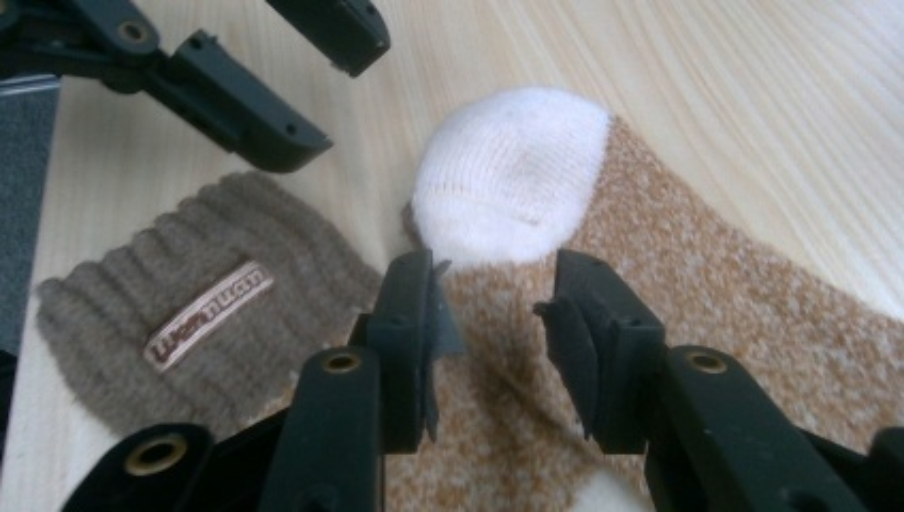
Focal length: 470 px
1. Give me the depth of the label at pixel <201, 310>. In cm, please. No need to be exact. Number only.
14
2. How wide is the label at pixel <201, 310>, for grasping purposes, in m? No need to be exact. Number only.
0.01
